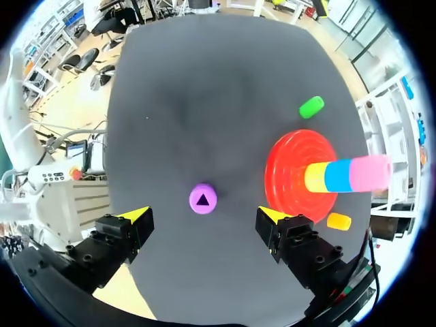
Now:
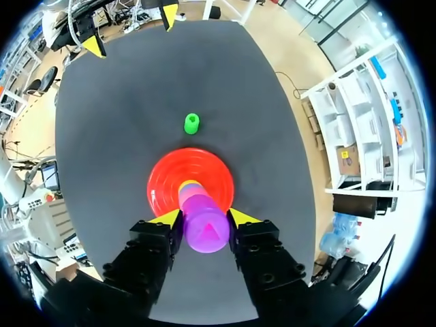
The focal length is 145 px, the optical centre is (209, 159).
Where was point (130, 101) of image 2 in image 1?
[239, 68]
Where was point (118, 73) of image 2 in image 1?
[214, 39]
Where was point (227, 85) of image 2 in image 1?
[322, 83]
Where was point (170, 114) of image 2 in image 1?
[285, 92]
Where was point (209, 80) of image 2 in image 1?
[309, 74]
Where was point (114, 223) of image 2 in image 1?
[200, 217]
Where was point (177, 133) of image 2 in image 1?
[294, 113]
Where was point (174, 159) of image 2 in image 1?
[302, 137]
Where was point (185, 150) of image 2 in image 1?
[309, 131]
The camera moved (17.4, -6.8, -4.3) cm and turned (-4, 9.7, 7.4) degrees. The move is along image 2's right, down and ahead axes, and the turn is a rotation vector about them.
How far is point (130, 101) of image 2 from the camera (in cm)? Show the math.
Match in image 1: (239, 68)
Lens distortion: too large to triangulate
Depth by eye ~ 27.5 cm
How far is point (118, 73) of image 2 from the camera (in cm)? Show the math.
Match in image 1: (214, 39)
Lens distortion: too large to triangulate
Depth by eye ~ 27.1 cm
